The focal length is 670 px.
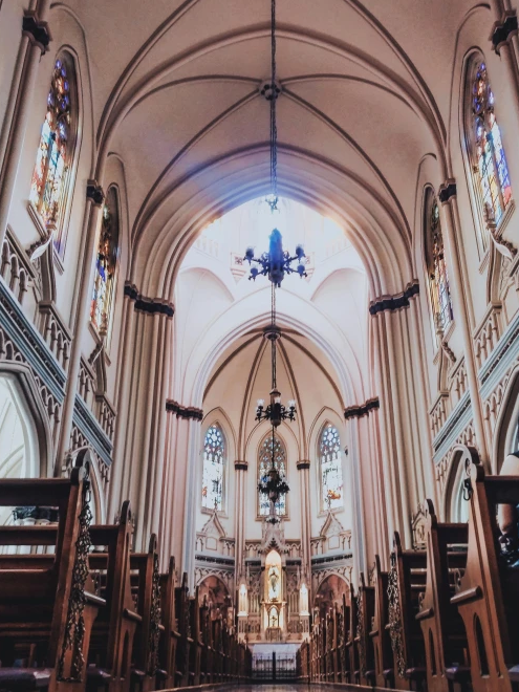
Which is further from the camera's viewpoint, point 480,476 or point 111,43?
point 111,43

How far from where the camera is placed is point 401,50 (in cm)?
1175

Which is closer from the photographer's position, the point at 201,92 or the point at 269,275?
the point at 269,275

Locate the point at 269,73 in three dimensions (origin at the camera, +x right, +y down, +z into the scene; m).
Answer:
(0.22, -5.57, 13.62)

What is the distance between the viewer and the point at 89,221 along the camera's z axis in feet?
37.3

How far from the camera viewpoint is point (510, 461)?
424cm

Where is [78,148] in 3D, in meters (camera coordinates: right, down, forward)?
(-3.03, -3.30, 11.17)

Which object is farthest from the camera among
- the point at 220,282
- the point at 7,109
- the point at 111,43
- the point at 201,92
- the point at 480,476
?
the point at 220,282

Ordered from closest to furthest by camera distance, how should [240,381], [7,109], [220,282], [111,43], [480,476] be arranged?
[480,476] → [7,109] → [111,43] → [220,282] → [240,381]

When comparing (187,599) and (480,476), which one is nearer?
(480,476)

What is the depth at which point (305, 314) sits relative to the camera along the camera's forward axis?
22704 mm

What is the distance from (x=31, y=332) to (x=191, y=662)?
4.77m

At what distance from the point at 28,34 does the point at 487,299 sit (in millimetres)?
7341

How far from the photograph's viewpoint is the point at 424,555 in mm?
5843

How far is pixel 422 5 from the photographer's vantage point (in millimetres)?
10998

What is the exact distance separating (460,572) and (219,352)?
1655cm

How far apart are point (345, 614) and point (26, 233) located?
687cm

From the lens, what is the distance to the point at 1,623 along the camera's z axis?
12.3ft

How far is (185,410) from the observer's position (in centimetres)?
2100

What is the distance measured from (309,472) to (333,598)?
5019mm

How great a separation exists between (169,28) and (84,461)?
10.2 m

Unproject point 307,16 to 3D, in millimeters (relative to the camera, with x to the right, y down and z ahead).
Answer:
(875, -5980, 12042)

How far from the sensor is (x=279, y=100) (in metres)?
14.2
